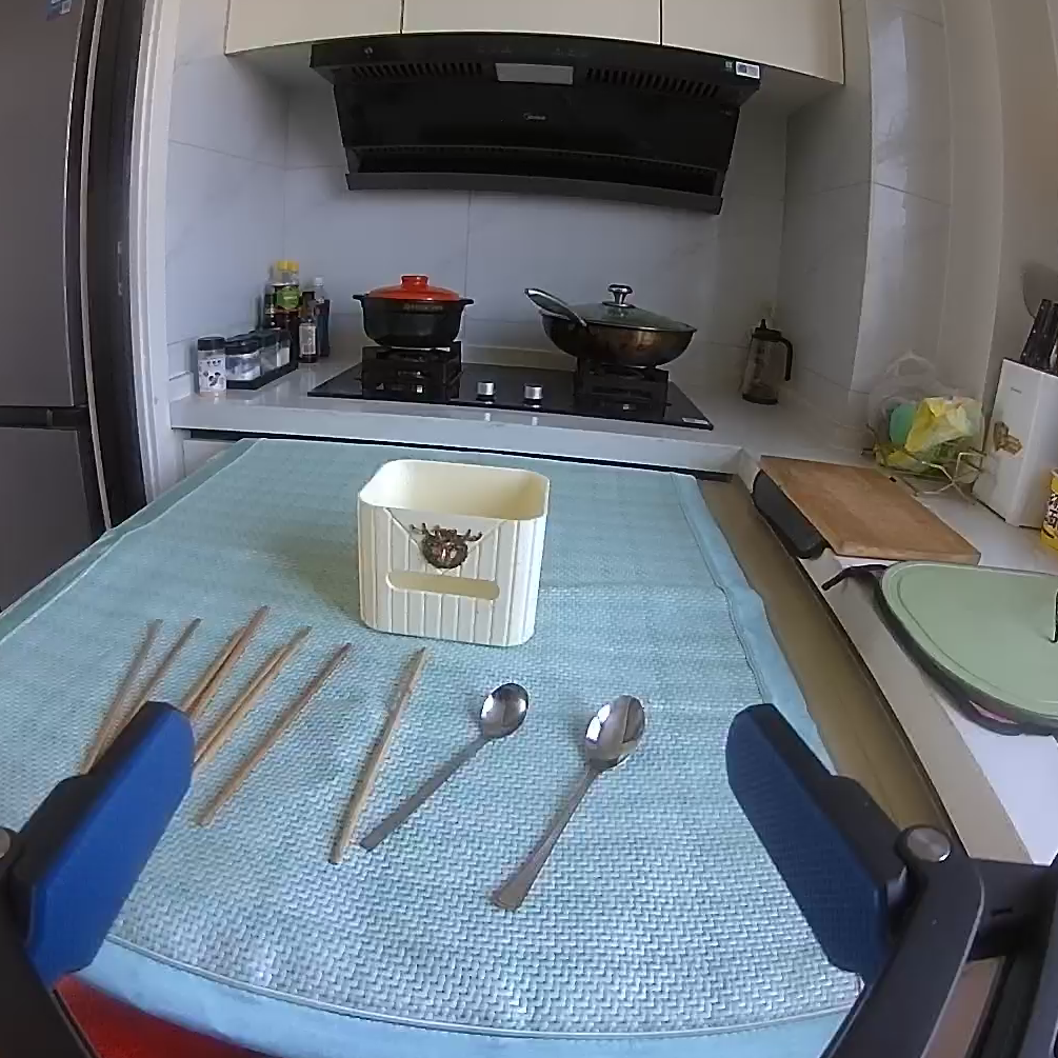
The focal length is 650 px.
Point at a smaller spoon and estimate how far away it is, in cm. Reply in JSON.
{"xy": [505, 704], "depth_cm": 46.3}
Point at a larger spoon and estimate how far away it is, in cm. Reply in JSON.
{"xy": [616, 729], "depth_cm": 43.8}
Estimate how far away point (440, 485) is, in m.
0.64
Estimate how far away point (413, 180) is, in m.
1.36
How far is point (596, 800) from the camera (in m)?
0.40
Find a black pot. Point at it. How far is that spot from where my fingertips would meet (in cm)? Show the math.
Where the fingertips would meet: pixel (462, 691), depth ≈ 12.9 cm
Black pot: pixel (412, 315), depth ≈ 123.8 cm
Ahead = object depth − fingertip depth = 123.8 − 12.9 = 110.9 cm
Right of the fingertips ≈ -9.1 cm
Down from the fingertips ≈ -42.8 cm
Distance = √(ahead² + right² + down²) = √(110.9² + (-9.1)² + (-42.8)²) = 119.2 cm
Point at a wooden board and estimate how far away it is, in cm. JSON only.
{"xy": [867, 514], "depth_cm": 68.2}
